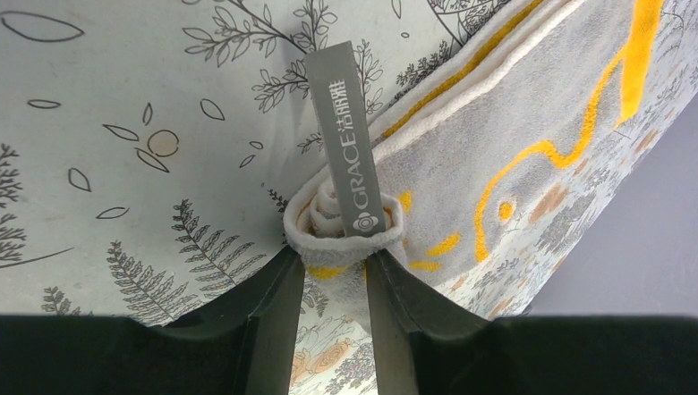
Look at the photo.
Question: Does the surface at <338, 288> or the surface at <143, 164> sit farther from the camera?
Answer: The surface at <338, 288>

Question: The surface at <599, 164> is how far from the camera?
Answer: ~425 millimeters

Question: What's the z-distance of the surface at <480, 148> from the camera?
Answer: ~165 millimeters

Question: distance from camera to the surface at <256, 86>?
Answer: ~98 millimeters

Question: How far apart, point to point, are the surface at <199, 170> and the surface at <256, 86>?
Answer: ~27 millimeters

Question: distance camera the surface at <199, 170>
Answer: ~102 millimeters

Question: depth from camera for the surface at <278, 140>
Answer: ~114 millimeters

